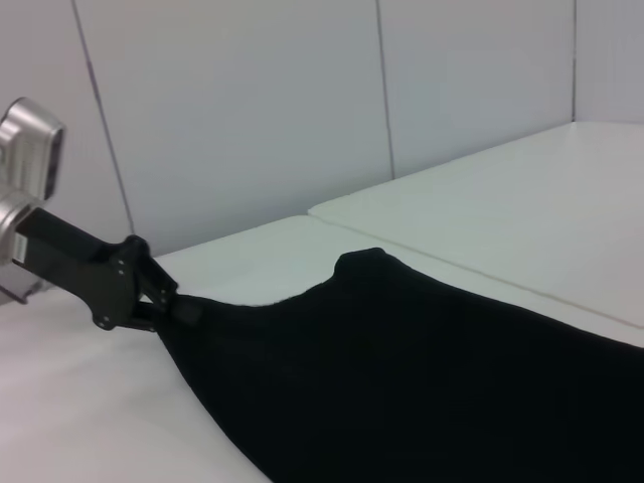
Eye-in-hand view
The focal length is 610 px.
(1) Guess how far the point at (207, 348) is from the lens.
Solution: Maybe 48.4 cm.
(2) Which is closest to the camera between the point at (483, 29) and the point at (70, 276)?
Solution: The point at (70, 276).
(3) Give me the depth of the point at (212, 103).
Solution: The depth is 78.5 cm.
